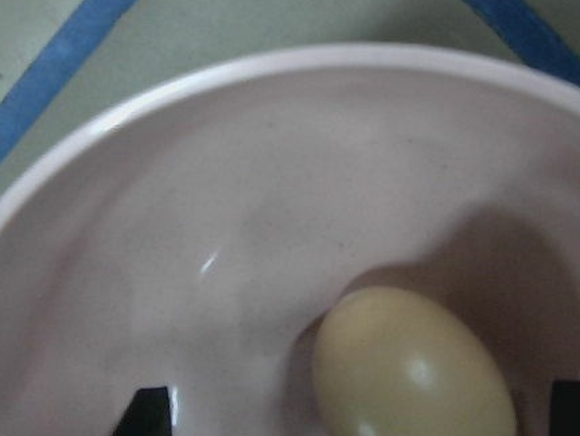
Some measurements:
How much further from the lens than the spot at pixel (322,129) is the spot at pixel (234,249)?
A. 1.2 centimetres
B. 2.3 centimetres
C. 4.5 centimetres
B

What's the depth of the spot at pixel (467,112) in this frame?
A. 18.9 centimetres
B. 11.2 centimetres
B

From the camera, how far is the spot at pixel (513,198)?
A. 13.9 centimetres
B. 3.7 centimetres
C. 7.2 centimetres
D. 26.9 centimetres
A

